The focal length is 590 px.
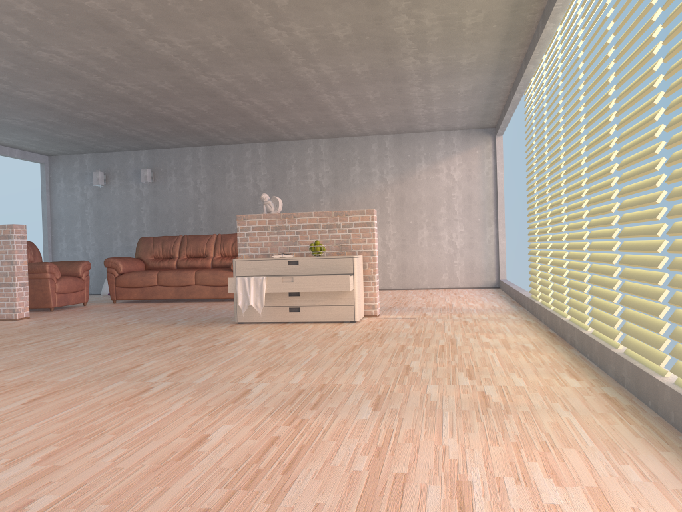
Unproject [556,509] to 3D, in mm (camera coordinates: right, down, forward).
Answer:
(548, 645, 1502)

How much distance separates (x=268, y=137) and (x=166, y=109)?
7.48 ft

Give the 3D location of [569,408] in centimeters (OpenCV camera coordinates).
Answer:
(93, 62, 241)

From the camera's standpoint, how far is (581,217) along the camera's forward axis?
3580mm

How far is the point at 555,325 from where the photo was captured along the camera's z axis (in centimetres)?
445

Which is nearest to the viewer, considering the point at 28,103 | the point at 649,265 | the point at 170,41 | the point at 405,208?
the point at 649,265

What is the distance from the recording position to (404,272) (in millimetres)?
9372

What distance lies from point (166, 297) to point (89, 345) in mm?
3726

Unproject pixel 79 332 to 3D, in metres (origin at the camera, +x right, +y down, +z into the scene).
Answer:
(-2.35, 0.69, 5.31)

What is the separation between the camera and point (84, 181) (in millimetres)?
10325

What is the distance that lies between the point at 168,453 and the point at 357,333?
283 cm

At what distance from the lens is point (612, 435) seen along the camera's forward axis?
6.76 ft

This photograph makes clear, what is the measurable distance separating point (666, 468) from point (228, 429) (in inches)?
58.5

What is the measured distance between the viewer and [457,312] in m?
6.01

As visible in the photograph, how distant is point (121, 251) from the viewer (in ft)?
33.5

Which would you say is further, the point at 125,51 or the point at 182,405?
the point at 125,51

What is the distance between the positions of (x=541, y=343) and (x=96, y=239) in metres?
8.48

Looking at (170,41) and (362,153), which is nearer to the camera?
(170,41)

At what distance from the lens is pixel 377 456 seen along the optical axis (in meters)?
1.92

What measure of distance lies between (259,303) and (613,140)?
3.29 meters

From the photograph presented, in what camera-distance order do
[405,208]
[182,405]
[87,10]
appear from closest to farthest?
[182,405]
[87,10]
[405,208]

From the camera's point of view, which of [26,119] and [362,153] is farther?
[362,153]

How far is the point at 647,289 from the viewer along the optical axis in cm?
251
